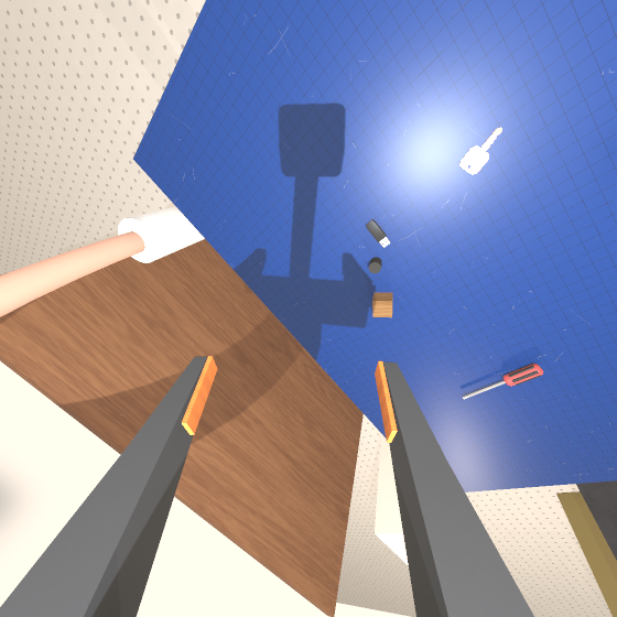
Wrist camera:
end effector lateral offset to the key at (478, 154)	Right by 20 centimeters
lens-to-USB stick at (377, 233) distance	38 centimeters
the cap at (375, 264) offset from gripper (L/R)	Right by 10 centimeters
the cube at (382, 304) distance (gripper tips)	32 centimeters
